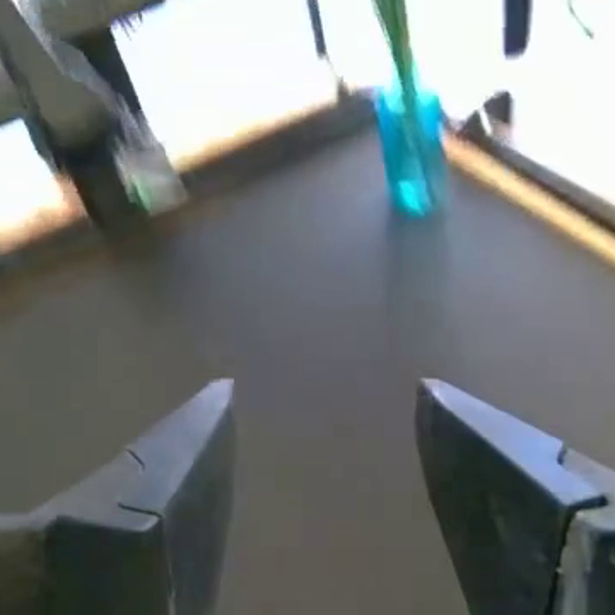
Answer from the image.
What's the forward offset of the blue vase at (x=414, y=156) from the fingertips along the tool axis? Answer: Approx. 42.7 cm.
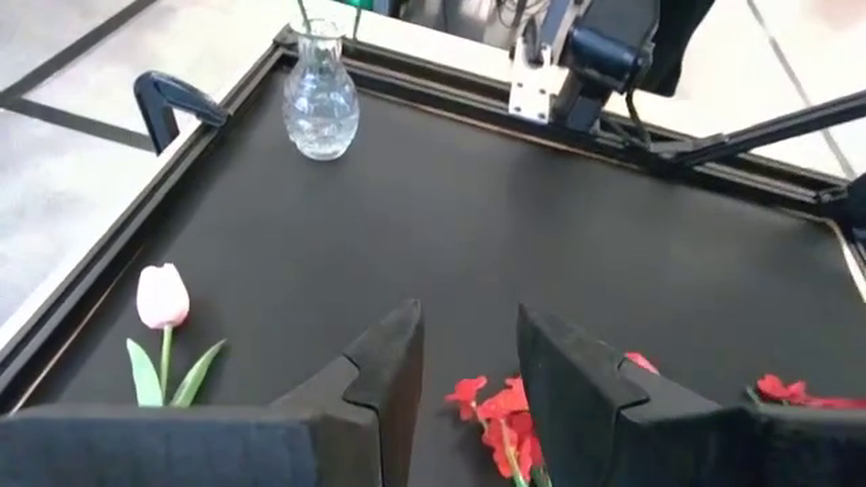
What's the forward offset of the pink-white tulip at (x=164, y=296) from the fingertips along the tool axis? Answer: Approx. 18.0 cm.
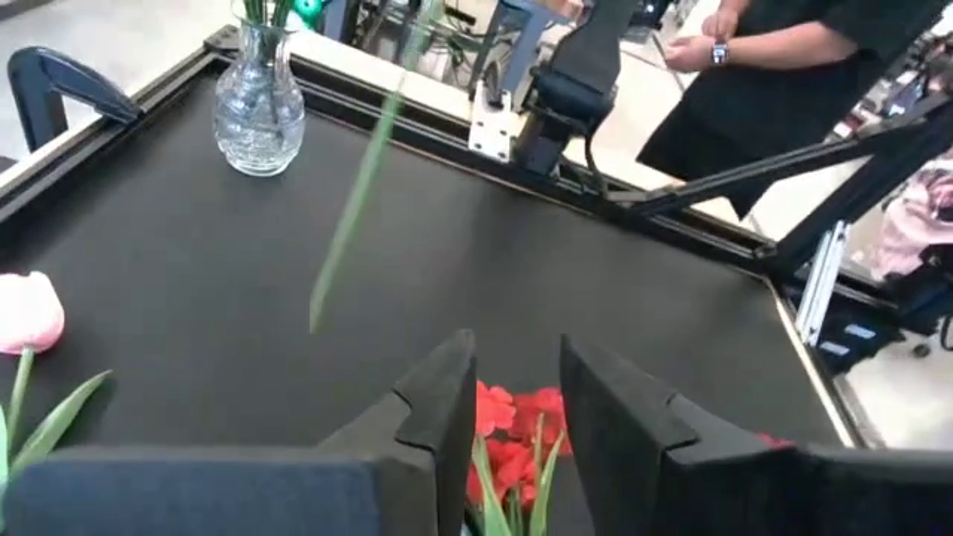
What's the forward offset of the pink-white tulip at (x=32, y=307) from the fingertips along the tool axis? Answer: Approx. 13.9 cm.
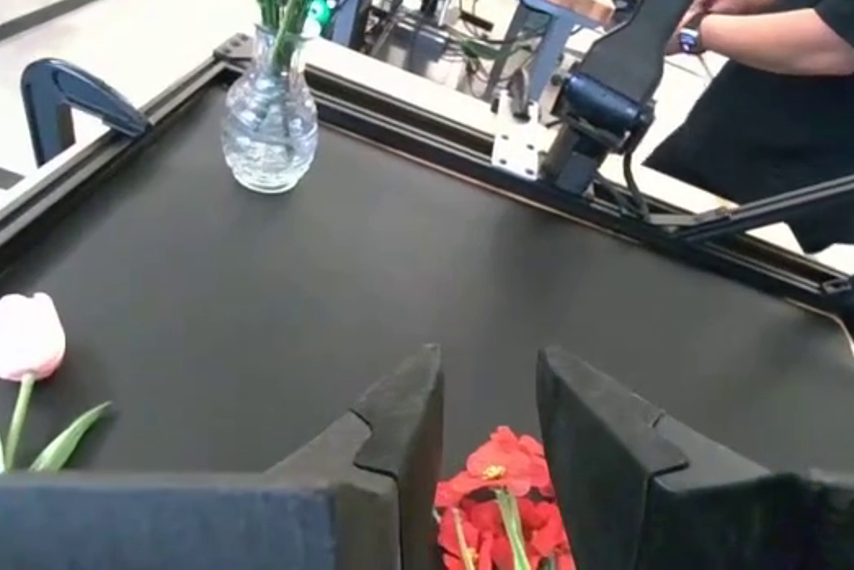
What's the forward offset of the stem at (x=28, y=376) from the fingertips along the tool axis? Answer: Approx. 13.1 cm.
